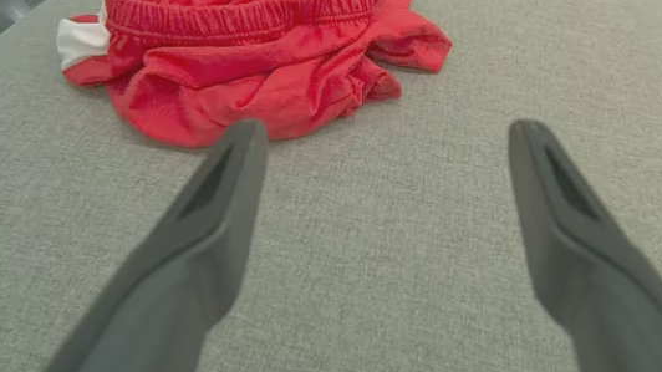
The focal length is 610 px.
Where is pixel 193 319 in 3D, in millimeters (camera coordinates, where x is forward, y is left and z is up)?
(81, 17, -17)

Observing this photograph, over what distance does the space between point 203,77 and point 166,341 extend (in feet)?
0.78

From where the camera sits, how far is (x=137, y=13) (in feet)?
0.94

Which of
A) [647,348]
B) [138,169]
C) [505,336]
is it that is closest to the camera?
[647,348]

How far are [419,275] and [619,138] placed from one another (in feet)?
0.48

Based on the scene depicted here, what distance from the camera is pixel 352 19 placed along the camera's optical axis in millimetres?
313

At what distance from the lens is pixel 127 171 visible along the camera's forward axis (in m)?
0.29

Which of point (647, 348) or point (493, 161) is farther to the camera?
point (493, 161)

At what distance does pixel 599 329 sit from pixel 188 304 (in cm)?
5.0

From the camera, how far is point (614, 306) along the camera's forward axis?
72 millimetres

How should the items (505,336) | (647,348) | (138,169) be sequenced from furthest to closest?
(138,169) → (505,336) → (647,348)

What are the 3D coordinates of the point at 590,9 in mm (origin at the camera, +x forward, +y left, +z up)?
(431, -194, 132)

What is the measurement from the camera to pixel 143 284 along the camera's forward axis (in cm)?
7.6

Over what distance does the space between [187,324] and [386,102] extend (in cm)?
26.2

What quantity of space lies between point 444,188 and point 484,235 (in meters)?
0.03

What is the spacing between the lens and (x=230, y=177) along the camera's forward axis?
0.303ft

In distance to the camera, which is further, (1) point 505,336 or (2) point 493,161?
(2) point 493,161

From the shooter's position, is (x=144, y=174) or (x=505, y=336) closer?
(x=505, y=336)

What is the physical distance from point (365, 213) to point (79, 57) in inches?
6.78

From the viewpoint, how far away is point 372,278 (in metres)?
0.26

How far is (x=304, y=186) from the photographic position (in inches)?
11.31

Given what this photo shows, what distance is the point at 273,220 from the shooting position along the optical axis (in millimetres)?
274

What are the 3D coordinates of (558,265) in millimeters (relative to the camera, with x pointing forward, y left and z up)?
(82, -31, -11)
